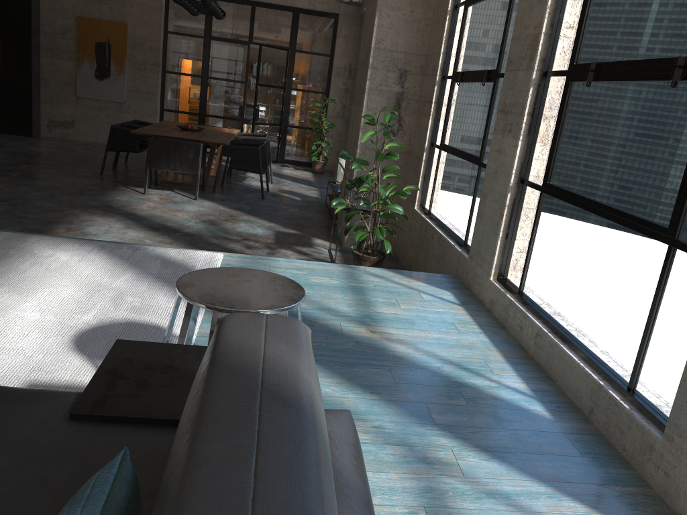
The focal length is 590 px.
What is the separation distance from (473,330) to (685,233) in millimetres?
1377

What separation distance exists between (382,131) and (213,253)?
2.83 metres

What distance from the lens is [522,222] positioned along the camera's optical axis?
3.54 meters

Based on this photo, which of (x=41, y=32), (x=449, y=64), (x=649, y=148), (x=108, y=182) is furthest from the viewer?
(x=41, y=32)

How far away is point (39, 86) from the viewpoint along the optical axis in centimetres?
1159

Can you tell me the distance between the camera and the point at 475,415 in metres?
2.41

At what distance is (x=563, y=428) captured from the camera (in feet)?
7.88

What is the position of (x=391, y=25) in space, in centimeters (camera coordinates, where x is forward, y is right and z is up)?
(596, 48, 233)

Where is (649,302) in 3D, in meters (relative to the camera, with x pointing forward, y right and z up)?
(2.31, 1.19, -0.18)

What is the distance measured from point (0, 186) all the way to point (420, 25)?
207 inches

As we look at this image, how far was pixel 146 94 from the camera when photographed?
11.8m

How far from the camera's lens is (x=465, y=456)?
6.93ft

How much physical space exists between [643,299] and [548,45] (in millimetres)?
1708

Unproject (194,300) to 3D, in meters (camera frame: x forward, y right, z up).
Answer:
(1.91, -0.48, -0.14)

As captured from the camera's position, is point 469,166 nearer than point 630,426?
No

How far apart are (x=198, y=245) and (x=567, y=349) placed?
4.00m

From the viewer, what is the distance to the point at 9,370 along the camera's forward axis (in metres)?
2.25

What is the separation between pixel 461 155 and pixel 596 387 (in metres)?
2.69

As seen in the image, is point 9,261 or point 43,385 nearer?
point 43,385

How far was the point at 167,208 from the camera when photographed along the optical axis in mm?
7236

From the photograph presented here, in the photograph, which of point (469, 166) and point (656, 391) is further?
point (469, 166)

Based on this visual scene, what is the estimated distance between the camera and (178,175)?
9583 mm

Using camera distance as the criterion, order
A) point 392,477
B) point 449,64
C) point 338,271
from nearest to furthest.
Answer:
point 392,477 < point 338,271 < point 449,64
